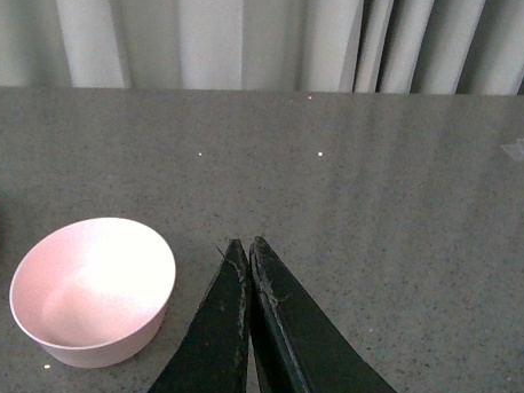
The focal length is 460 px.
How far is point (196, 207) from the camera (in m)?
0.471
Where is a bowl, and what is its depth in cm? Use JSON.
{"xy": [92, 287], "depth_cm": 38.1}
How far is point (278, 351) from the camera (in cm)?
7.3
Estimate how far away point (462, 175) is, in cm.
52.0
